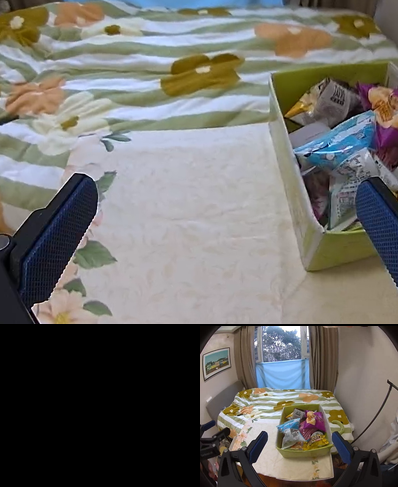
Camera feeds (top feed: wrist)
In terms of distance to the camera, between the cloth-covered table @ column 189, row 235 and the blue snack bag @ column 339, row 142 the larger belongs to the cloth-covered table.
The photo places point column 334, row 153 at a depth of 0.33 m.
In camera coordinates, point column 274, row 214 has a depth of 0.47 m.
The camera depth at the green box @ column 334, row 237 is 0.32 m.
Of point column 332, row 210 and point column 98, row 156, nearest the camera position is point column 332, row 210.
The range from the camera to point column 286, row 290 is 0.39 m.
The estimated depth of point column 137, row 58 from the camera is 1.07 m.
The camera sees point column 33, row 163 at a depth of 0.83 m.
